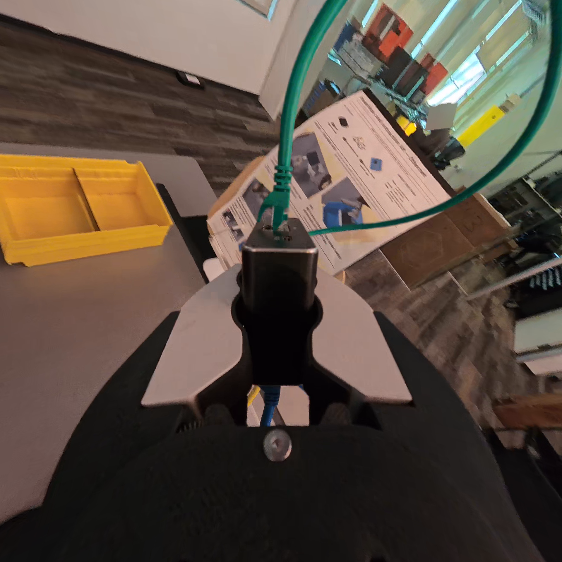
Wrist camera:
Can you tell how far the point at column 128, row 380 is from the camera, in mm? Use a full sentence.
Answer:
The camera is separated from the point at column 128, row 380 by 68 millimetres.
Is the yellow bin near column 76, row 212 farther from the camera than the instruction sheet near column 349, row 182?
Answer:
yes
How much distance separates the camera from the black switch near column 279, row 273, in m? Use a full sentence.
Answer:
The distance between the lens and the black switch near column 279, row 273 is 0.09 metres.
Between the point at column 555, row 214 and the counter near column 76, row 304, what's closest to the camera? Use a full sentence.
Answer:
Of the point at column 555, row 214 and the counter near column 76, row 304, nearest the camera position is the counter near column 76, row 304.
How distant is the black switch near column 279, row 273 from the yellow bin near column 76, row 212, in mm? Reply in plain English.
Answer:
Straight-line distance, the yellow bin near column 76, row 212 to the black switch near column 279, row 273: 719 millimetres.
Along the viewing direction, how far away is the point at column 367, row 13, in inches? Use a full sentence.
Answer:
The point at column 367, row 13 sits 120 inches from the camera.
